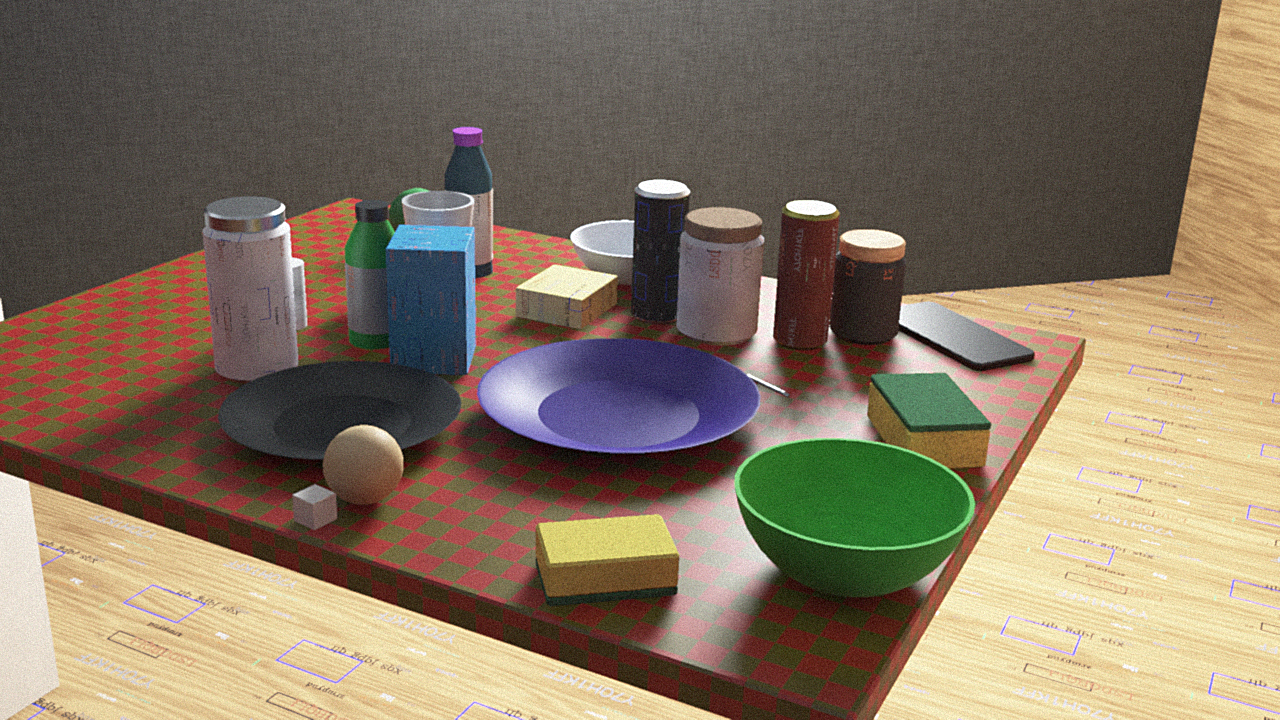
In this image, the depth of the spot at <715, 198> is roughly 3.96 meters.
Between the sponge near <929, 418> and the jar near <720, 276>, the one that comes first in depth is the sponge.
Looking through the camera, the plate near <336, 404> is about 1.14 meters away.
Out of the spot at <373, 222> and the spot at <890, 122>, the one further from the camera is the spot at <890, 122>.
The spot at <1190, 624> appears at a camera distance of 2.59 meters.
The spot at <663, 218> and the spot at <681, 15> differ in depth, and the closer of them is the spot at <663, 218>.
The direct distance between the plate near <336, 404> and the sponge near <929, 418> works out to 0.48 meters.
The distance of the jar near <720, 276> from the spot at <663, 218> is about 0.08 meters.
